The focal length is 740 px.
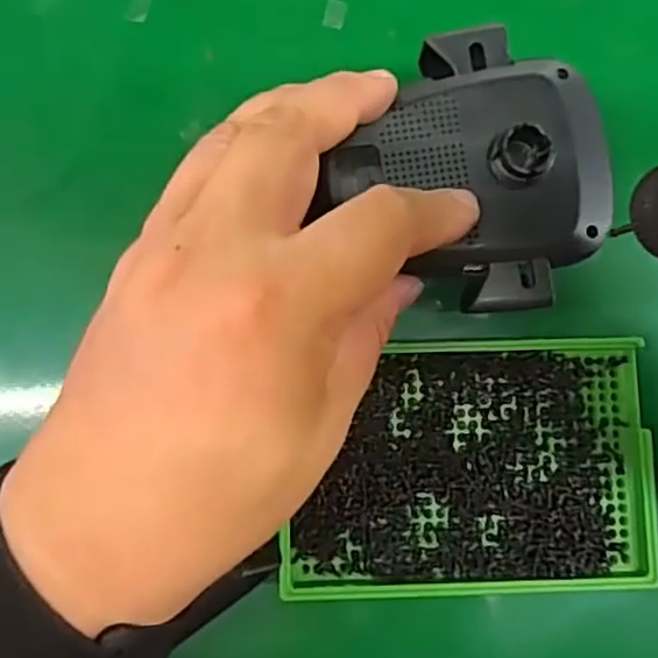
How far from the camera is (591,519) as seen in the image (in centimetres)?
27.5

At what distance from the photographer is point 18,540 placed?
0.197 meters

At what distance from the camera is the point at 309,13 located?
1.029 feet

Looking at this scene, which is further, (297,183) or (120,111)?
(120,111)

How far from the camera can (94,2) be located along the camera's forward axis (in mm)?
309

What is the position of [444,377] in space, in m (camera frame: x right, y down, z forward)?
(0.044, 0.019, 0.283)

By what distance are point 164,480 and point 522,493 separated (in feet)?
0.481

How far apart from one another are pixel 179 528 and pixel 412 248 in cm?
9.3

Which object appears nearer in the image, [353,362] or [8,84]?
[353,362]

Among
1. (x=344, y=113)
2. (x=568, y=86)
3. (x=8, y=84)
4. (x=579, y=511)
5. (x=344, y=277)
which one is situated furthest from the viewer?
(x=8, y=84)

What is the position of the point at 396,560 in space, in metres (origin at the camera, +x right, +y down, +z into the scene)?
(0.025, 0.085, 0.278)

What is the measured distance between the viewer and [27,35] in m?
0.310

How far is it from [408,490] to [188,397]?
0.122 meters

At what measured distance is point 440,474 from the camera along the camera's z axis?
27.5cm

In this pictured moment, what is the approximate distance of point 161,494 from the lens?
18.6 centimetres

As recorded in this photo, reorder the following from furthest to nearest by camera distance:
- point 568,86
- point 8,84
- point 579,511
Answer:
point 8,84, point 579,511, point 568,86

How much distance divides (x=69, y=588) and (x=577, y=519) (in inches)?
6.92

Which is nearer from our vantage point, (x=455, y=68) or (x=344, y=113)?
(x=344, y=113)

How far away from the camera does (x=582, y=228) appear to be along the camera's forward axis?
238 mm

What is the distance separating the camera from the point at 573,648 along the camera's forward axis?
30.6 centimetres

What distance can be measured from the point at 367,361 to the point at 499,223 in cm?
6.3

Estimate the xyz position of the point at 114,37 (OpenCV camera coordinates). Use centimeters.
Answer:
(-9.1, -12.3, 31.2)

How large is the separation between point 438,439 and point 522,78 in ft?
0.437
